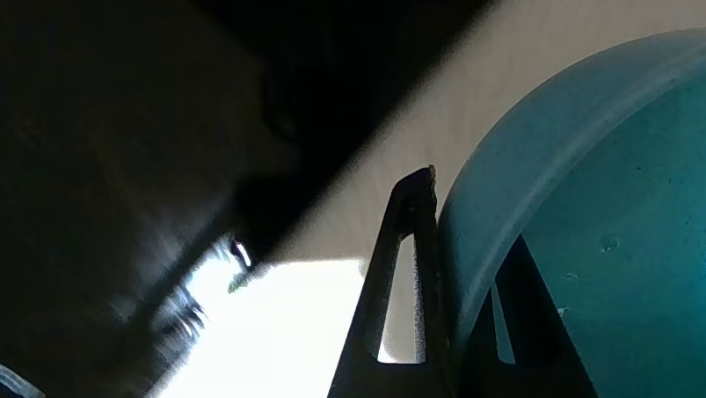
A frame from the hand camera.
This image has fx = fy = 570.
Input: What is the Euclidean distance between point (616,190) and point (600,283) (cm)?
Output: 2.7
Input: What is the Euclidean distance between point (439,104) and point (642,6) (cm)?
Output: 7.4
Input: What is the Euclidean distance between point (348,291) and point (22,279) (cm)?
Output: 9.8
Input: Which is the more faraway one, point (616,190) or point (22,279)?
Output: point (22,279)
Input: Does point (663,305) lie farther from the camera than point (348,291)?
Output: no
